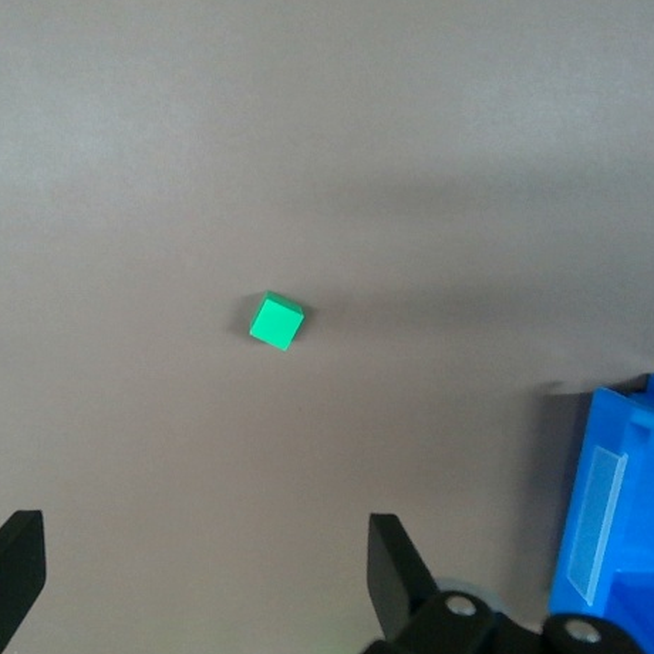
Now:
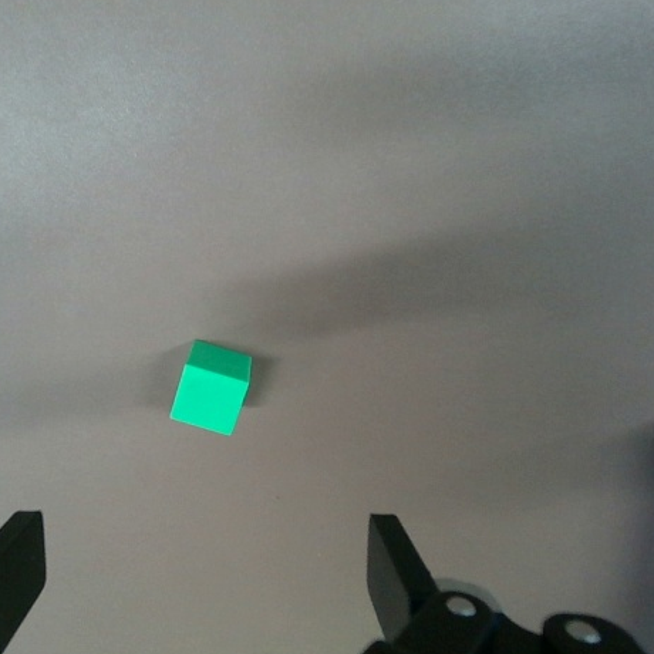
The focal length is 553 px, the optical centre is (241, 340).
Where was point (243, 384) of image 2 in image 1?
[300, 317]
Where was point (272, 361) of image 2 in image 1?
[314, 312]
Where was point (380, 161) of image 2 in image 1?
[399, 197]
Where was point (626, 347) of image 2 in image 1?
[528, 331]
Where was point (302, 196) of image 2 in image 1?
[350, 211]
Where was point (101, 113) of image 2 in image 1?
[241, 143]
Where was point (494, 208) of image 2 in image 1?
[460, 235]
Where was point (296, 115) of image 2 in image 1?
[355, 163]
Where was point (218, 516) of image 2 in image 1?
[258, 418]
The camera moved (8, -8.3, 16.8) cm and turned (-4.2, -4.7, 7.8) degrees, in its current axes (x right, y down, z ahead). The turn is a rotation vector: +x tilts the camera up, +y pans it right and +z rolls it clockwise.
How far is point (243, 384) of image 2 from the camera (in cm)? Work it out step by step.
In image 1: (300, 317)
Lens distortion: small
Without the rotation = (300, 317) rotated by (4.2, 4.7, -7.8) degrees = (340, 265)
Parallax in y = 265 - 384 = -119 px
Pixels from centre = 265 - 340 = -75 px
Depth = (focal length · move down - pixels from centre · move ahead) / parallax = (553 · (-8.3) - (-75) · 16.8) / (-119) = (-4589.9 - (-1260)) / (-119) = -3329.9 / (-119) = 28.0 cm
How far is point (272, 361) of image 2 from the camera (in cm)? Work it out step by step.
In image 1: (314, 312)
Lens distortion: small
Without the rotation = (314, 312) rotated by (4.2, 4.7, -7.8) degrees = (354, 258)
Parallax in y = 258 - 361 = -103 px
Pixels from centre = 258 - 340 = -82 px
Depth = (focal length · move down - pixels from centre · move ahead) / parallax = (553 · (-8.3) - (-82) · 16.8) / (-103) = (-4589.9 - (-1377.6)) / (-103) = -3212.3 / (-103) = 31.2 cm
